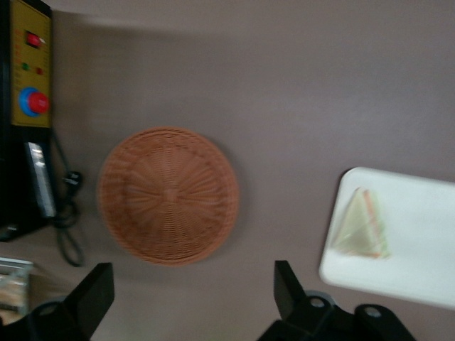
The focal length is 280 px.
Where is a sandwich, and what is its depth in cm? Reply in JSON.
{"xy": [362, 227], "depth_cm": 59.8}
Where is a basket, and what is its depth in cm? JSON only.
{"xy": [168, 194], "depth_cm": 61.2}
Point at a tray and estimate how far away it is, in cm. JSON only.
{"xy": [419, 276], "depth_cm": 60.2}
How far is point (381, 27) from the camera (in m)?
0.551
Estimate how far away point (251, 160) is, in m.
0.603
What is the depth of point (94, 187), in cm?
63.8
